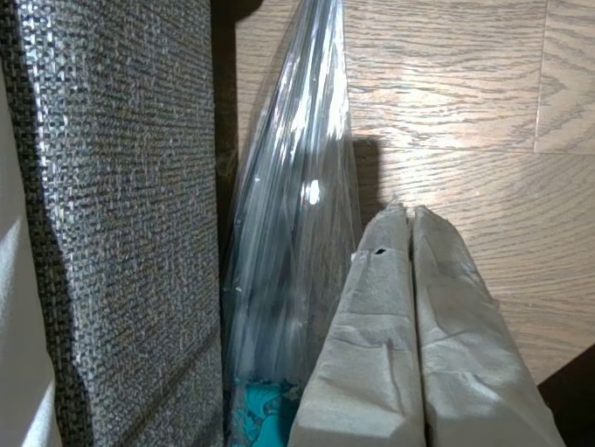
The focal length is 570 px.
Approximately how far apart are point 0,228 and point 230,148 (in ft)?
1.133

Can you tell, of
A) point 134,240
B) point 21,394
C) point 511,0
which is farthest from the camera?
point 511,0

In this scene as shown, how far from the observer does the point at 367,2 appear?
0.492m

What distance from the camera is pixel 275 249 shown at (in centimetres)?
48.3

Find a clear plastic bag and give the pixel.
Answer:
(296, 193)

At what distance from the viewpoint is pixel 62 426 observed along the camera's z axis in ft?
0.766

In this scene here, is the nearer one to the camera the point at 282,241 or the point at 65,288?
the point at 65,288

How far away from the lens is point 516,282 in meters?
0.514

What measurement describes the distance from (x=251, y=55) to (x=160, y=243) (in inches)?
10.13

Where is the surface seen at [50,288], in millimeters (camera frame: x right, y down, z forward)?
(-96, 25, 227)

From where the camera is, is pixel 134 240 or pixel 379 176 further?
pixel 379 176

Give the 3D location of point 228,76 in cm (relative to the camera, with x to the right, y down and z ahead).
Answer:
(-6.1, -13.0, 51.5)

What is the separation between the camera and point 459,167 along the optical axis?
0.505 meters

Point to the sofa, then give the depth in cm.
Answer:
[117,176], 25.7 cm

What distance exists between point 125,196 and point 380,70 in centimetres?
30.5

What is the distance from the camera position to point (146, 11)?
29.0cm

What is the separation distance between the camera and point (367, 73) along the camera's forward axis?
19.76 inches

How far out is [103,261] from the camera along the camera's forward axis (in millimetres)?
246

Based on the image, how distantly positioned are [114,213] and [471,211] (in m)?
0.349
